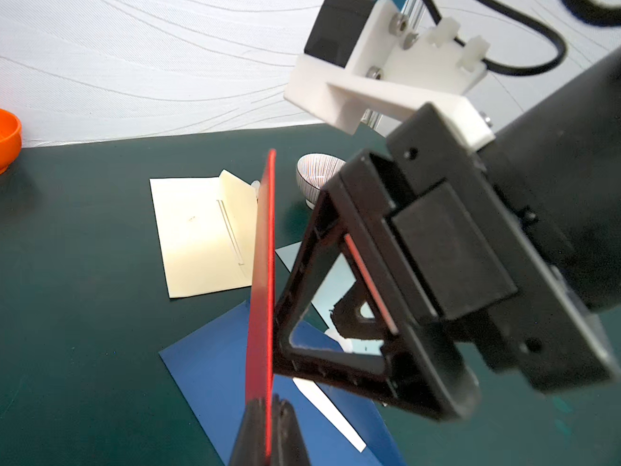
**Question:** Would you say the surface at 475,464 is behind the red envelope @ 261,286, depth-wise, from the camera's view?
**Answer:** yes

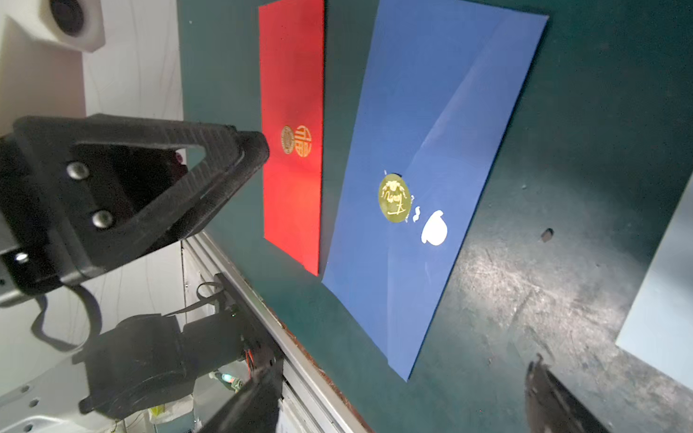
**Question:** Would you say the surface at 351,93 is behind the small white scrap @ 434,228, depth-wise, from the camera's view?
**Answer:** yes

